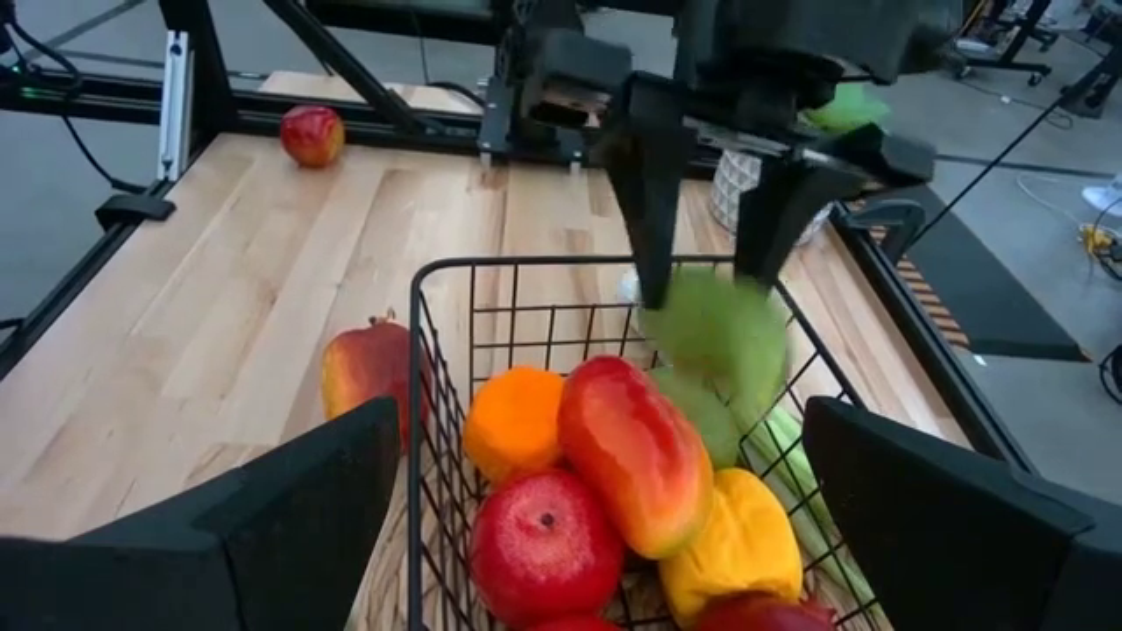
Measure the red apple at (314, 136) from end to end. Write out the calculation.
Real span ≈ 6.2 cm
Opposite edges: (281, 136), (344, 136)
Apparent span = 344 - 281 = 63 px
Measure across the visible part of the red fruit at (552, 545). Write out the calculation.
Real span ≈ 7.0 cm
Opposite edges: (470, 562), (615, 533)
Apparent span = √((615 - 470)² + (562 - 533)²) = 148 px
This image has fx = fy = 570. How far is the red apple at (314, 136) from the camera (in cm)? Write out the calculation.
Depth = focal length × real span / apparent span = 570 × 6.2 / 63 = 56.1 cm
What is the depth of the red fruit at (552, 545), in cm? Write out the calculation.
Depth = focal length × real span / apparent span = 570 × 7.0 / 148 = 27.0 cm
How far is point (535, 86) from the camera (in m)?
0.230
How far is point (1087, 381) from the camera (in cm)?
189.9
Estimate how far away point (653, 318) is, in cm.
25.7
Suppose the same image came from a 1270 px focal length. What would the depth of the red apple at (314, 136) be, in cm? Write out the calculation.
Depth = focal length × real span / apparent span = 1270 × 6.2 / 63 = 125.0 cm
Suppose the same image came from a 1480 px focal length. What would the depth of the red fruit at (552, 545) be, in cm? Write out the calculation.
Depth = focal length × real span / apparent span = 1480 × 7.0 / 148 = 70.0 cm
